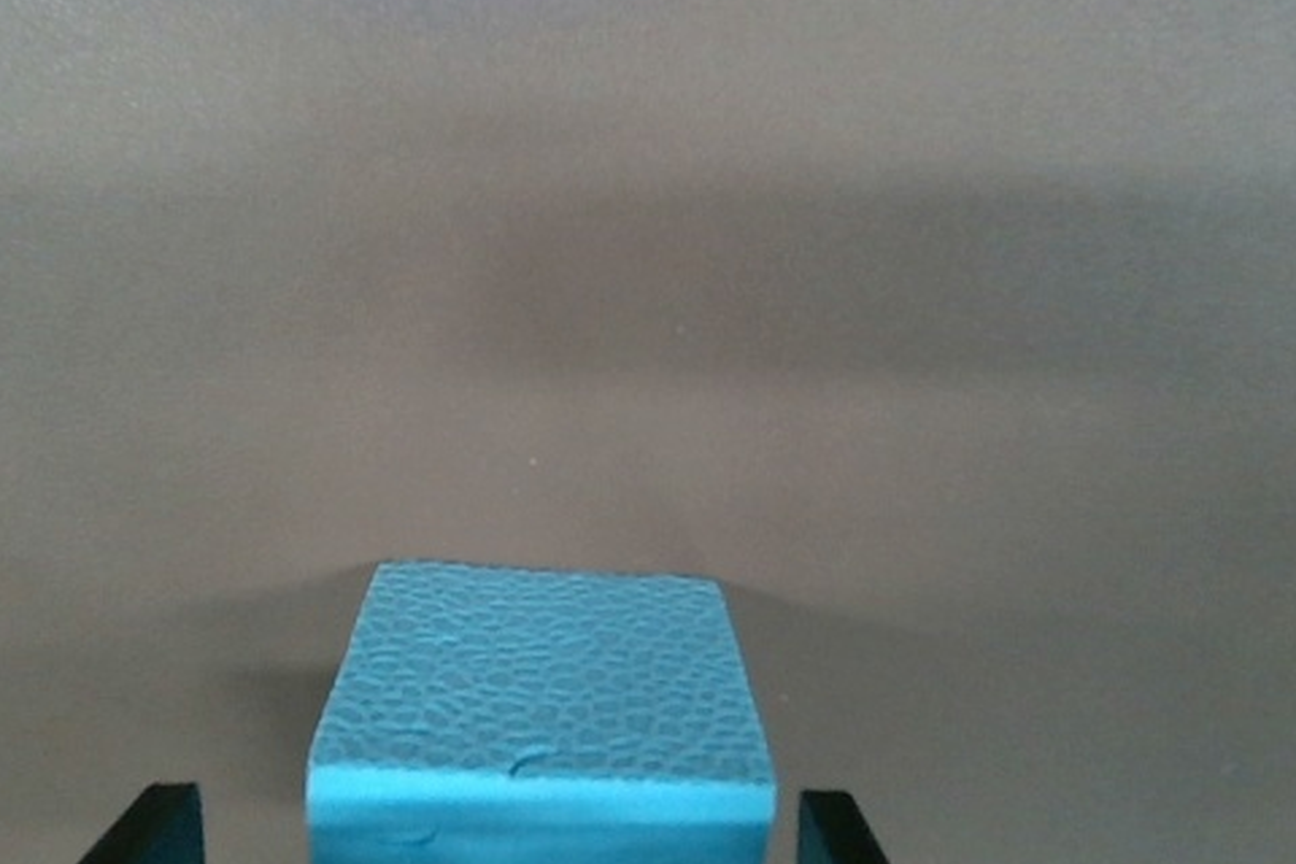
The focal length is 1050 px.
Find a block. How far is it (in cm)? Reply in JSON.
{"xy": [546, 784], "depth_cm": 12.8}
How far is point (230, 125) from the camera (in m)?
0.157
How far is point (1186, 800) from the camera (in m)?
0.198
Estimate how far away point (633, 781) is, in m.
0.128
